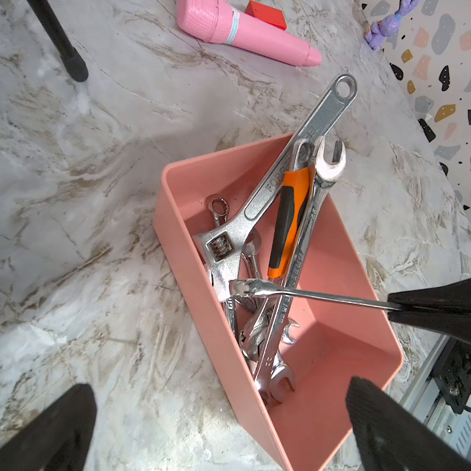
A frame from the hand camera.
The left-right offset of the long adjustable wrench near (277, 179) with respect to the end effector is 5.2 cm right.
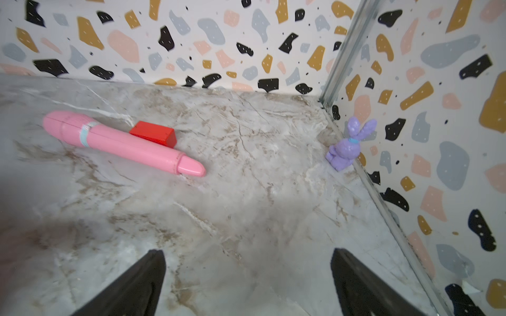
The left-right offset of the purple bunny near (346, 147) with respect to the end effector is 14.9 cm right.
